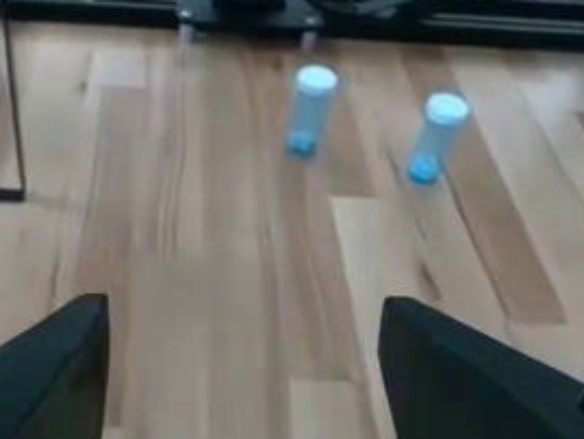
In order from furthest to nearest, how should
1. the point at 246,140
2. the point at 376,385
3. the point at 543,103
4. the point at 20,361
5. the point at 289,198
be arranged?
the point at 543,103
the point at 246,140
the point at 289,198
the point at 376,385
the point at 20,361

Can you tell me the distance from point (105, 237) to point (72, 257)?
0.025m

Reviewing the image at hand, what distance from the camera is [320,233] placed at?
0.466 metres

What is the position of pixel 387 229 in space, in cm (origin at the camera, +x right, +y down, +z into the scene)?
(6.1, 0.6, 48.0)

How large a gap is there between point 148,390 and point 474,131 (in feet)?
1.109

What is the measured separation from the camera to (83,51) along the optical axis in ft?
1.857

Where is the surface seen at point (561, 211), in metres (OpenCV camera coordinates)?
(0.185, -0.006, 0.522)

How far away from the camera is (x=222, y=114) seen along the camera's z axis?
0.537m

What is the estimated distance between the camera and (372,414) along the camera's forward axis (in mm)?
382

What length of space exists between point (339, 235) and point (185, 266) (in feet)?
0.346

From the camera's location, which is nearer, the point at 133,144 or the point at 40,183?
the point at 40,183

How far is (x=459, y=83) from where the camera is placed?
2.024 ft

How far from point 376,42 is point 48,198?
33.8 cm

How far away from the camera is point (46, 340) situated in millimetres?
83

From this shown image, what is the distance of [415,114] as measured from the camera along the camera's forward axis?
0.577m

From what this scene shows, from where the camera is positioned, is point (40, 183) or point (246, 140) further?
point (246, 140)

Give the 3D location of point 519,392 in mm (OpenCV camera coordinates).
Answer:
(24, 18, 78)

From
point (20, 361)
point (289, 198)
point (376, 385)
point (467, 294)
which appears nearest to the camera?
point (20, 361)

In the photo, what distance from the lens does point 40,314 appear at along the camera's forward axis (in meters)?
0.385

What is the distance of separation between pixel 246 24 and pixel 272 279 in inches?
10.33

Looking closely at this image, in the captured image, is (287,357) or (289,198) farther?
(289,198)

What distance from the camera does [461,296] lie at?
17.70 inches
